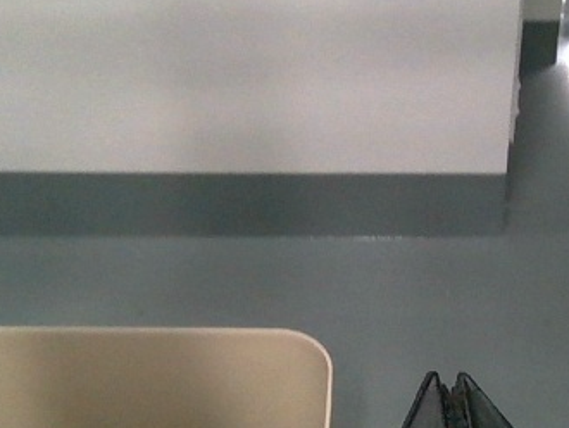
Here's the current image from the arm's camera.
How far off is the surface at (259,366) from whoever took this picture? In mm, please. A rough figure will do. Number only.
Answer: 618
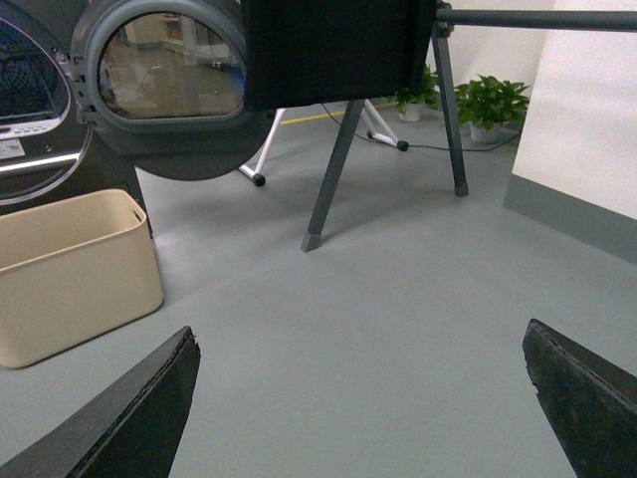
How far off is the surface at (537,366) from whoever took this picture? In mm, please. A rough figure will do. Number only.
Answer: 93
